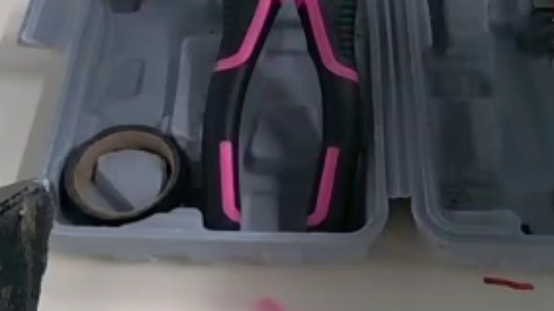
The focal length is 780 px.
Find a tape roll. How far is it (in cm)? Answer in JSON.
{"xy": [79, 175], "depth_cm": 26.5}
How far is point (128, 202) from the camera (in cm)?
26.0
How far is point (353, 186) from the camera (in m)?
0.257
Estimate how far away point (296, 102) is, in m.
0.284
